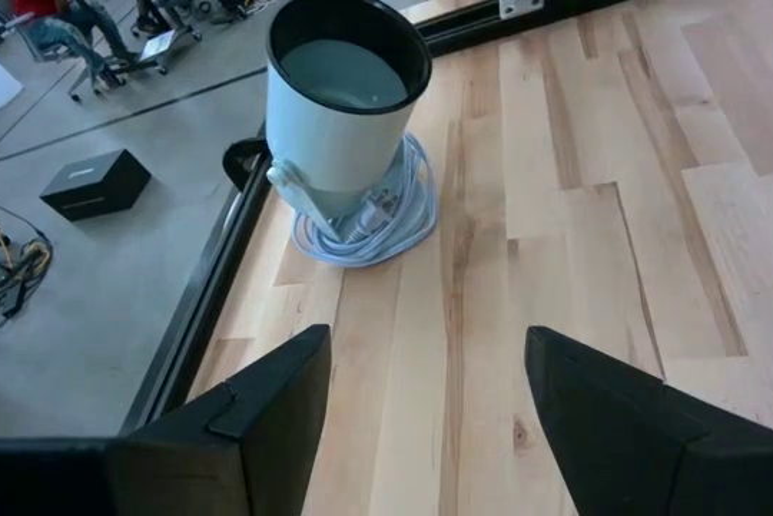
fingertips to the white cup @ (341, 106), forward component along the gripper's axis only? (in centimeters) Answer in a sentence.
The gripper's remaining advance to be level with the white cup @ (341, 106) is 21 centimeters.
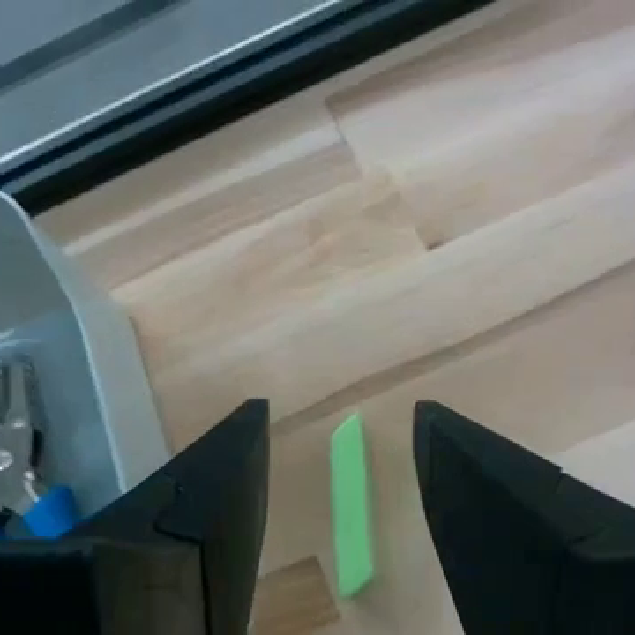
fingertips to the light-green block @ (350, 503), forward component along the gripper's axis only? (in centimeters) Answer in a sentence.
The gripper's remaining advance to be level with the light-green block @ (350, 503) is 6 centimeters.
